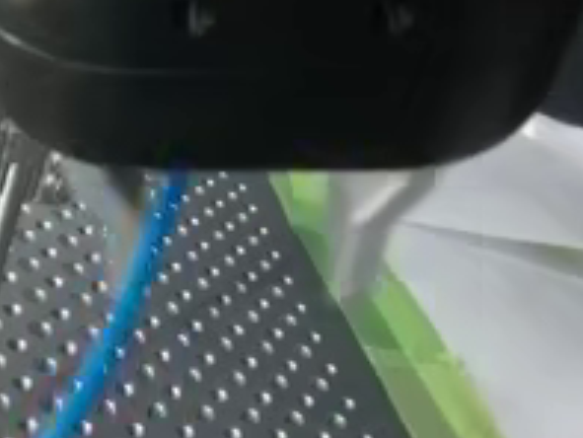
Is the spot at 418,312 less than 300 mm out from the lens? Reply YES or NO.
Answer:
NO
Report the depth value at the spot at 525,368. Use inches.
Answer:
That's 18.4 in.
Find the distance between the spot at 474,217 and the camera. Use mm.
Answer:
The depth is 603 mm.
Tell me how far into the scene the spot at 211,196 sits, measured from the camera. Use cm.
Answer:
It's about 48.2 cm away.
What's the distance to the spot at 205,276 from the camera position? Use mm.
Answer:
Looks like 418 mm.
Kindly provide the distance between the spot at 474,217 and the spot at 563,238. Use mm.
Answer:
Just about 66 mm.
